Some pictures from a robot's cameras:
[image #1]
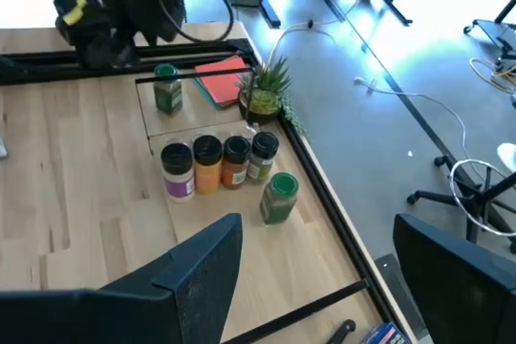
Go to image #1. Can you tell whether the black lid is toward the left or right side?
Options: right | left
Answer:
left
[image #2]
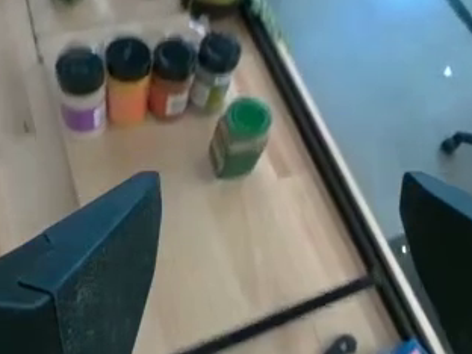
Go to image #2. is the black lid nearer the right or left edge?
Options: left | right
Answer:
left
